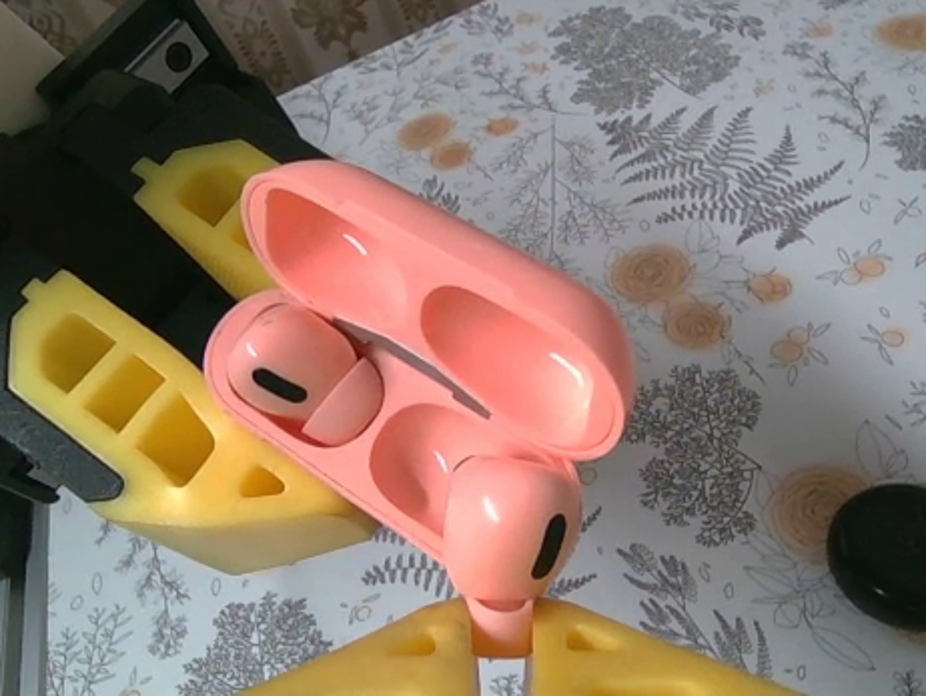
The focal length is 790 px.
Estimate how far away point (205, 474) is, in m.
0.12
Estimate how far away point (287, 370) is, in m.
0.10
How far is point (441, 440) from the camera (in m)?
0.11
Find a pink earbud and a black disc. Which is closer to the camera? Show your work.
Pink earbud: at (295, 368), depth ≈ 10.4 cm
Black disc: at (910, 554), depth ≈ 24.9 cm
Comparison: 10.4 < 24.9
Closer: pink earbud
